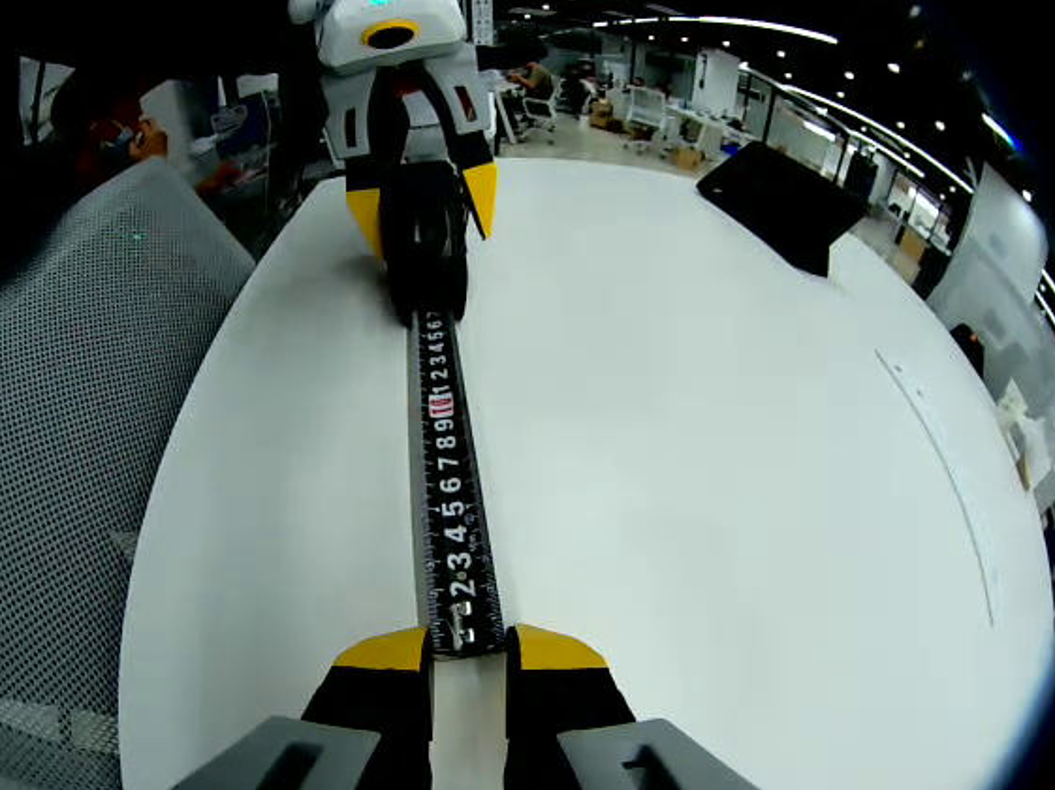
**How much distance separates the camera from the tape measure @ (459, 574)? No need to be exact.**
13 cm

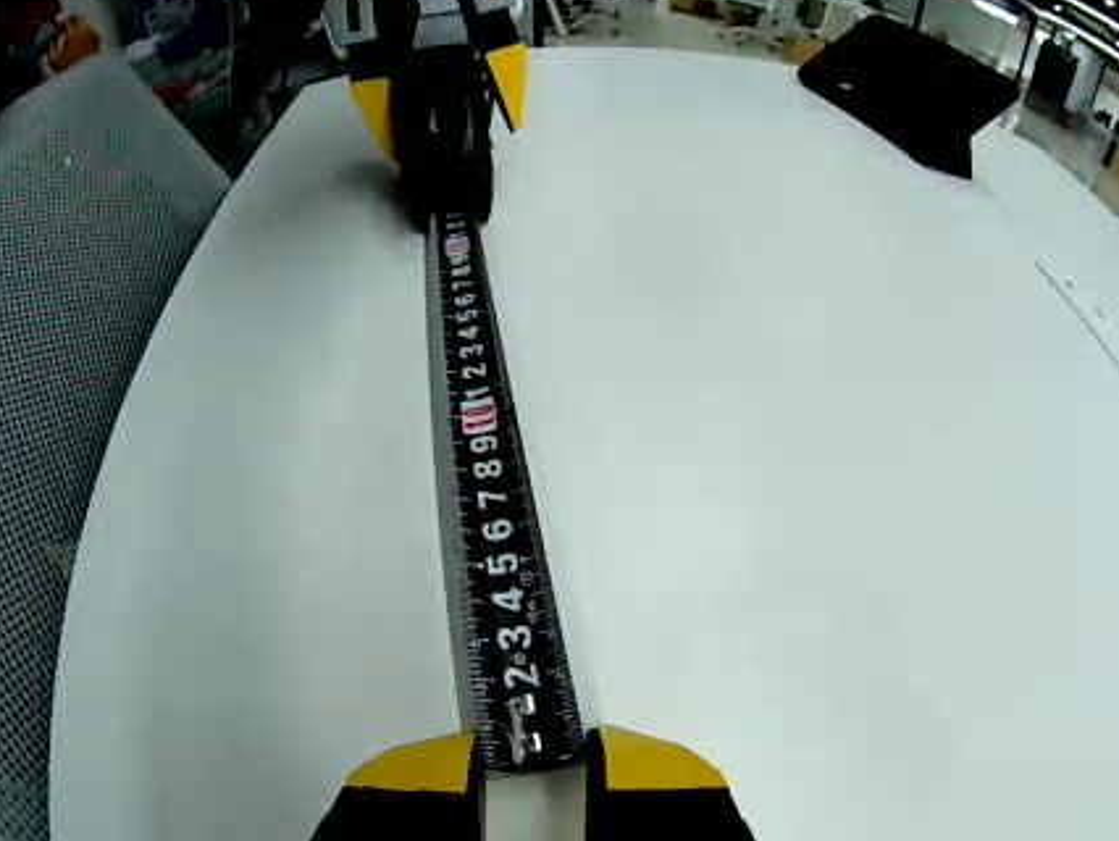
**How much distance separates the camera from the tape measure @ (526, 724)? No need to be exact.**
12 cm

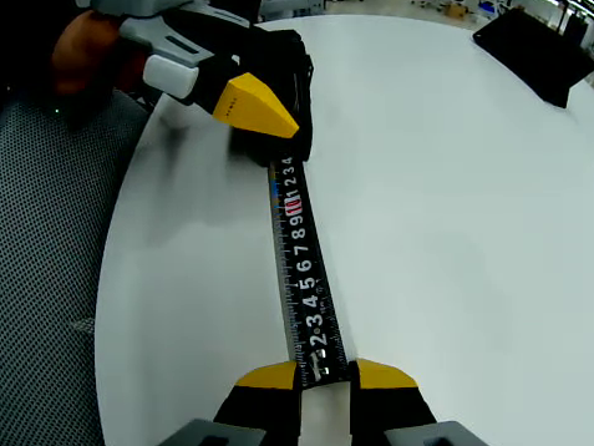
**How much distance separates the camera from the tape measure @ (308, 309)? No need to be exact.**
12 cm

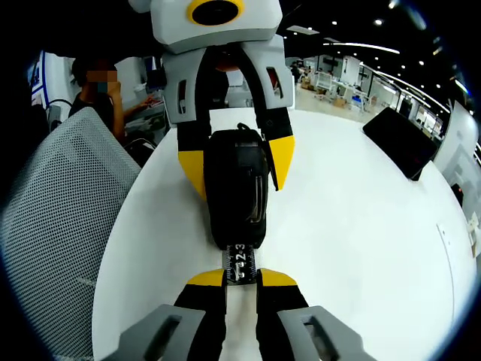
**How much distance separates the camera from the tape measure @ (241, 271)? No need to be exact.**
11 cm

